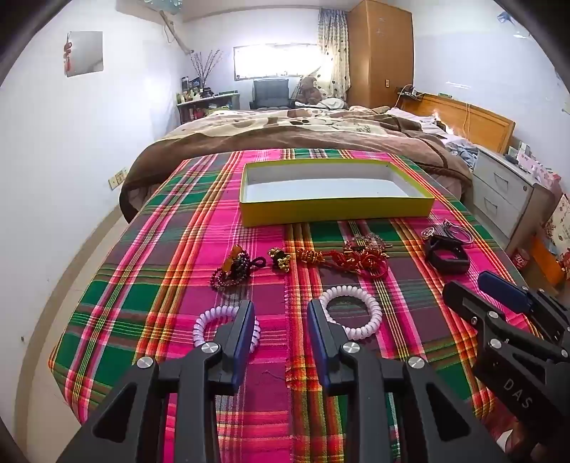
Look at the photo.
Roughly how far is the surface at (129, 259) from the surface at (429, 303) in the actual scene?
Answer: 33.6 cm
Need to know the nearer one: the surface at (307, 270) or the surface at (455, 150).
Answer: the surface at (307, 270)
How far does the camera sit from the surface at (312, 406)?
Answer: 11.5 cm
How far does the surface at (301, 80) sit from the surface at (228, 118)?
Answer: 174.4 cm
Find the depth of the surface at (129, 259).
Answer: 22.4 cm
